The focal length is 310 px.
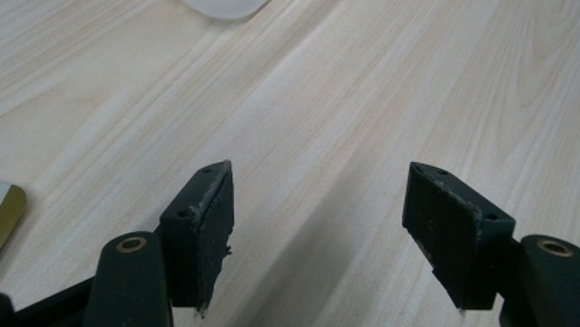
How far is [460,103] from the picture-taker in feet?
0.548

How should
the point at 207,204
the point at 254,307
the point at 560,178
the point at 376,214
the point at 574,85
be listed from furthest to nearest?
the point at 574,85 → the point at 560,178 → the point at 376,214 → the point at 254,307 → the point at 207,204

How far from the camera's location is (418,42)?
0.594 ft

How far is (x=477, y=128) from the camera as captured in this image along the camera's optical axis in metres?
0.162

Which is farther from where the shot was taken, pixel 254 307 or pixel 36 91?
pixel 36 91

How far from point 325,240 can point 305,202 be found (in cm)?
1.8

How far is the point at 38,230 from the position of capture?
11.6 centimetres

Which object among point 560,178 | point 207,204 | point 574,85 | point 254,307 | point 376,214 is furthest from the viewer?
point 574,85

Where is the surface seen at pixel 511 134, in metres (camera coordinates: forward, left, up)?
(0.164, -0.118, 0.016)

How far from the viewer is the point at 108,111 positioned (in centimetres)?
13.8

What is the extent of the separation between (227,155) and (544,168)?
16.0 cm

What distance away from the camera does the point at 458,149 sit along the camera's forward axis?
0.509 feet

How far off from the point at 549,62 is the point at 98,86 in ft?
0.833

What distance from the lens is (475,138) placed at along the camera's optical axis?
15.9 cm

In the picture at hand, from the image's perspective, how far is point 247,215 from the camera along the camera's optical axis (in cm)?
12.9

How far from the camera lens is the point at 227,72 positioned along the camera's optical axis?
155 mm

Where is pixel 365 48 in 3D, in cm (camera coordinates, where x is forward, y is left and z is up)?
(17.3, -4.2, 6.4)

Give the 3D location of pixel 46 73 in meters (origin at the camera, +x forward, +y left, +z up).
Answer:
(0.141, 0.110, 0.040)

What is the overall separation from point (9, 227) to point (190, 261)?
92 mm

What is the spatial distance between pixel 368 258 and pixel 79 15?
180mm

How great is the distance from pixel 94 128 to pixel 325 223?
0.351ft

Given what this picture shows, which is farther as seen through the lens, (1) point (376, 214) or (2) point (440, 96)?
(2) point (440, 96)

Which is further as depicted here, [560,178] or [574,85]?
[574,85]
